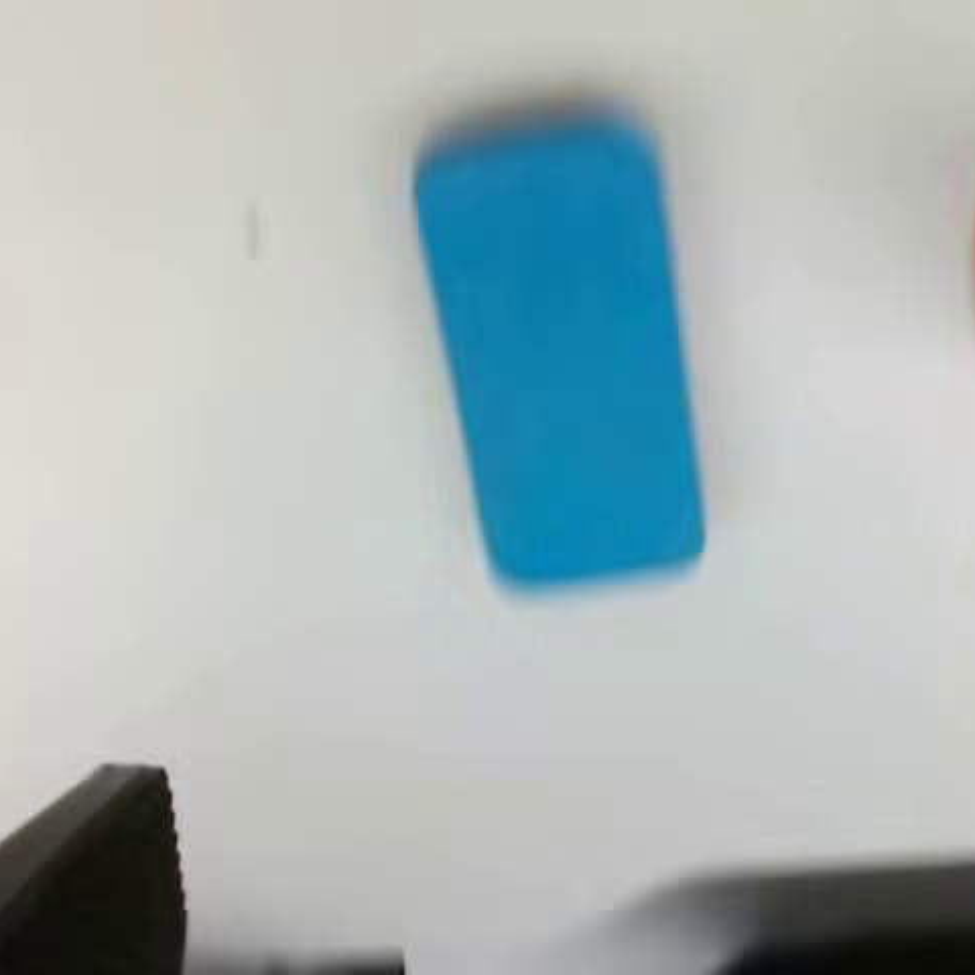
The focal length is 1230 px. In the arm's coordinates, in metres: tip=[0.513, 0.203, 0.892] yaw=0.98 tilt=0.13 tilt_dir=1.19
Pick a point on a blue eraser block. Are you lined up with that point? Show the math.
Blue eraser block: at (541, 218)
Where the gripper would land: (476, 372)
Gap right in the picture ~ 0.014 m
Gap up in the picture ~ 0.032 m
Picture right, in the arm's axes = (cos(yaw), sin(yaw)) = (cos(0.98), sin(0.98)) = (0.557, 0.830)
Picture up, in the arm's axes = (-sin(yaw), cos(yaw)) = (-0.830, 0.557)
Move = gap right * picture right + gap up * picture up = 0.014 * (0.557, 0.830) + 0.032 * (-0.830, 0.557) = (-0.019, 0.029) m
Goal = tip + move = (0.513, 0.203) + (-0.019, 0.029) = (0.494, 0.232) m
Distance to move = sqrt((-0.019)**2 + 0.029**2) = 0.035 m
Lined up (within 0.02 m)? 0.035 >= 0.02, so no
